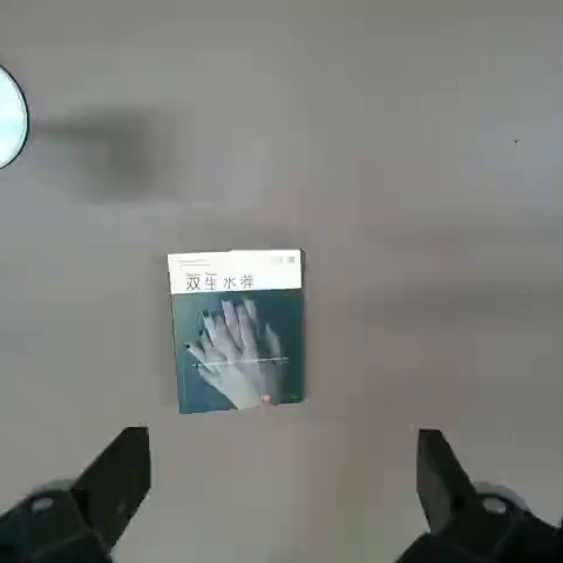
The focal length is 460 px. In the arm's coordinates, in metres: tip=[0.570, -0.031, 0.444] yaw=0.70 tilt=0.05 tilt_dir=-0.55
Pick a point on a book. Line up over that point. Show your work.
Book: at (239, 331)
Where the gripper would land: (304, 268)
Offset right in the image ≈ -0.083 m
Offset up in the image ≈ -0.079 m
Image right, in the arm's axes = (cos(yaw), sin(yaw)) = (cos(0.70), sin(0.70)) = (0.765, 0.644)
Image up, in the arm's axes = (-sin(yaw), cos(yaw)) = (-0.644, 0.765)
Move = offset right * image right + offset up * image up = -0.083 * (0.765, 0.644) + (-0.079) * (-0.644, 0.765) = (-0.013, -0.114) m
Target = tip + move = (0.570, -0.031) + (-0.013, -0.114) = (0.557, -0.145) m
Distance to move = sqrt((-0.013)^2 + (-0.114)^2) = 0.115 m
Lined up already (within 0.02 m)? 0.115 >= 0.02, so no
